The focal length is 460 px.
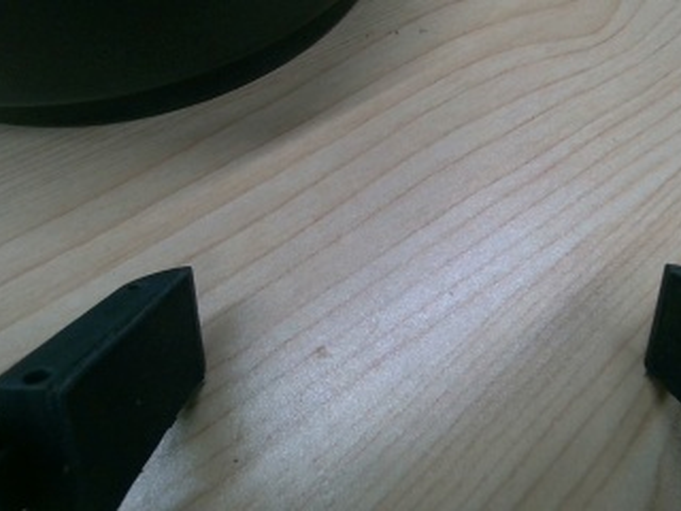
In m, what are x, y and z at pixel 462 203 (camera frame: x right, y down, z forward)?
(0.030, -0.013, 0.111)

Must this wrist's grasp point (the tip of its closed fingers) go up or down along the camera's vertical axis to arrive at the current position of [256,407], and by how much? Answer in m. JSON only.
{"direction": "down", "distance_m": 0.023}

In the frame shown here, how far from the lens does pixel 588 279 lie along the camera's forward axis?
0.100 meters

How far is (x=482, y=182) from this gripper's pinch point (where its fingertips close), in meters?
0.031

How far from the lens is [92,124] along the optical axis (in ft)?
0.425

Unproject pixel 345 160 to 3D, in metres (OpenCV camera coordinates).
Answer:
(0.002, -0.024, 0.119)

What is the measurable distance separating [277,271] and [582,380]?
69 mm

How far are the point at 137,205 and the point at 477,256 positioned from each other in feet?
0.273

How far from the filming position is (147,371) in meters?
0.070

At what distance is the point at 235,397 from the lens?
0.095 meters

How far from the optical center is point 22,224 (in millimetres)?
117

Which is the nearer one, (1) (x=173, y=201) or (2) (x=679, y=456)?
(2) (x=679, y=456)

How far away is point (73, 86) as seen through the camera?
0.109m

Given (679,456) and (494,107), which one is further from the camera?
(494,107)

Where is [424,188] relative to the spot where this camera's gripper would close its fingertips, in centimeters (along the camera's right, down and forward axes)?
(0.3, -2.4, 0.2)

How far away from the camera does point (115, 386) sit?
64mm

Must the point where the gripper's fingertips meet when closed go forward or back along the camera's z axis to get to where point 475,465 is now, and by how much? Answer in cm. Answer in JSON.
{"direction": "back", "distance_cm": 2.7}

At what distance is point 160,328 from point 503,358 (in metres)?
0.066

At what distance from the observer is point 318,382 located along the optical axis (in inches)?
3.74

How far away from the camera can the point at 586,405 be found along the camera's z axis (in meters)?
0.089

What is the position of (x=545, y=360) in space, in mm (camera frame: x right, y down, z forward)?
(43, 22, 93)

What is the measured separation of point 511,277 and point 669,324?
33 millimetres

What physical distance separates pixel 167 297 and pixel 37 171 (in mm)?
76

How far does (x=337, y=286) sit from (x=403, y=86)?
63mm

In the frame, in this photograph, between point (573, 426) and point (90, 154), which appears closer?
point (573, 426)
